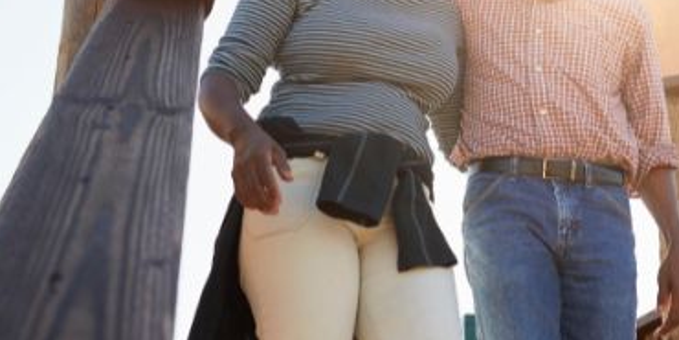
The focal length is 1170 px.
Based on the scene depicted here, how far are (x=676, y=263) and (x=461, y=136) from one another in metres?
0.56

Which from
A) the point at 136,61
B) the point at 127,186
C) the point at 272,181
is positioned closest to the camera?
the point at 127,186

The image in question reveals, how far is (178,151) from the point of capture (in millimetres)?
885

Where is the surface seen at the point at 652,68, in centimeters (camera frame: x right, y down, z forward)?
(72, -23, 270)

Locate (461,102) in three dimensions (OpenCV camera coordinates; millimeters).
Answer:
(276, -153, 2657)

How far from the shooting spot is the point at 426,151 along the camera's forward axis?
7.46 ft

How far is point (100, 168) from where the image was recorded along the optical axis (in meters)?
0.84

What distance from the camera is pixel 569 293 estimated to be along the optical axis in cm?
237

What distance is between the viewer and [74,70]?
1021 mm

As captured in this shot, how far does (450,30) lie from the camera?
252 centimetres

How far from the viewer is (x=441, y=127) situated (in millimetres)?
2667

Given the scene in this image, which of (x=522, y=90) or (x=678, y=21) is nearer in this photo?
(x=522, y=90)

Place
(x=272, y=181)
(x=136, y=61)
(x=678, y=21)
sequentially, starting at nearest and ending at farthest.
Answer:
(x=136, y=61) → (x=272, y=181) → (x=678, y=21)

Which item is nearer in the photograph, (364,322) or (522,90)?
(364,322)

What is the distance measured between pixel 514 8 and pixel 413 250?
0.78m

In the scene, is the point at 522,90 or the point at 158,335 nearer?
the point at 158,335

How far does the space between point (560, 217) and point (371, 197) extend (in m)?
0.54

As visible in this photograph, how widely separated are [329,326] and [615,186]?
797 mm

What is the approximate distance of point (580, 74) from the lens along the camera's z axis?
8.45 feet

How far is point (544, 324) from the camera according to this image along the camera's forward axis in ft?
7.48

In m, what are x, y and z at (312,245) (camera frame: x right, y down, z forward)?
(-0.05, 0.13, 2.05)

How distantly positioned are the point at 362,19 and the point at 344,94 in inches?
6.4

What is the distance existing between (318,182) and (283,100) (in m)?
0.24
